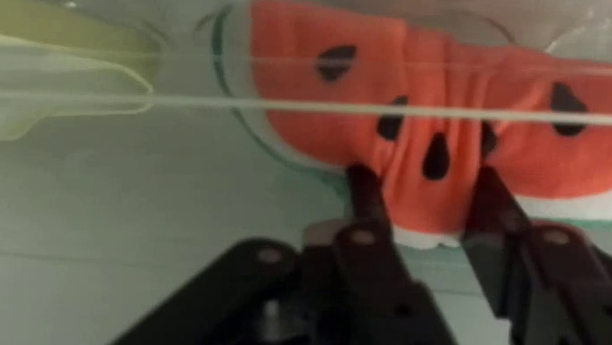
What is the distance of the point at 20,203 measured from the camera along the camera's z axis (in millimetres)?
234

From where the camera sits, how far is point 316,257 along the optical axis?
130mm

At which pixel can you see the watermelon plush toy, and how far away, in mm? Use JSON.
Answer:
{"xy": [606, 152], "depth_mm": 155}

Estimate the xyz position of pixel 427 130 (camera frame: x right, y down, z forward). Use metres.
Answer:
(0.029, -0.010, 0.158)

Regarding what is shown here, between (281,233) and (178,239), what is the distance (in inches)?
1.38

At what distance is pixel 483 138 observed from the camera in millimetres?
158

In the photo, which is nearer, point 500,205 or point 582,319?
point 582,319

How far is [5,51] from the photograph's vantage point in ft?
0.58

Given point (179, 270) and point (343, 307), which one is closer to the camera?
point (343, 307)

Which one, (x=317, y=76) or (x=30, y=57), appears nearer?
(x=317, y=76)

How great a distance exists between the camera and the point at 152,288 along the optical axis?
0.22 metres

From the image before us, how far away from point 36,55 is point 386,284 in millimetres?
129

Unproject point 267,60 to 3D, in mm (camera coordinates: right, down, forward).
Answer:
(-10, -28, 164)

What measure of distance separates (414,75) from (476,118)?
0.02 m

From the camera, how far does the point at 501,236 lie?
143 mm

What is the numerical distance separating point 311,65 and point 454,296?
8.8 centimetres

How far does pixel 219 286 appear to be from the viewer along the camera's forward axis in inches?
4.43

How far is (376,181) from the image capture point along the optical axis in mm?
157
